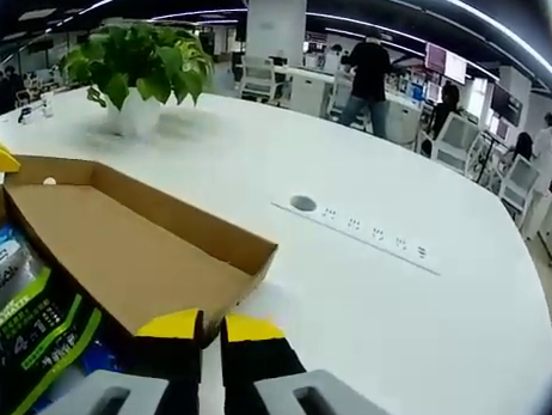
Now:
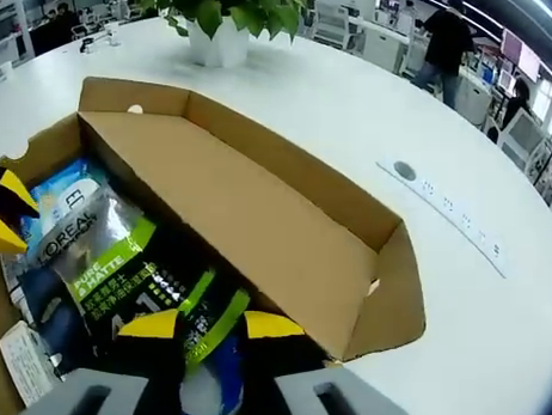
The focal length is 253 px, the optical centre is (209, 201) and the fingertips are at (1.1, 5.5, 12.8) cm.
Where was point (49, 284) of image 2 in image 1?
out of view
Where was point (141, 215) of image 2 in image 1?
[44, 265]
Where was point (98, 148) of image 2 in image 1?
[18, 216]
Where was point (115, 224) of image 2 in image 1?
[28, 272]
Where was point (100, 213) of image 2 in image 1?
[20, 266]
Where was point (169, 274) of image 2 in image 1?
[55, 305]
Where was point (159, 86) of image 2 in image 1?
[69, 160]
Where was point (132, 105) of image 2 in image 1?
[46, 178]
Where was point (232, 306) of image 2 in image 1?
[89, 325]
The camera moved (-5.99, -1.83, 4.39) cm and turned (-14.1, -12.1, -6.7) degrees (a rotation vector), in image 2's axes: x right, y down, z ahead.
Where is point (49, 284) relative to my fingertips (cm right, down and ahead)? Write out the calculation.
In image 1: out of view, so can't triangulate
Depth by eye ≈ 14.6 cm
Right of the camera ≈ -11.4 cm
Down from the camera ≈ 5.9 cm
From the fingertips = (right, down, depth) − fingertips = (-11.4, 5.9, 14.6) − (1.1, 5.5, 12.8) = (-12.5, 0.4, 1.8) cm
Is that point where the fingertips would close? no
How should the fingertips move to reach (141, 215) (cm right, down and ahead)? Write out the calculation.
In image 1: (44, 265)
Lens distortion: too large to triangulate
Depth by eye ≈ 17.2 cm
Right of the camera ≈ -4.8 cm
Down from the camera ≈ 1.0 cm
From the fingertips = (right, down, depth) − fingertips = (-4.8, 1.0, 17.2) − (1.1, 5.5, 12.8) = (-5.9, -4.5, 4.4) cm
Is that point where the fingertips would close? no
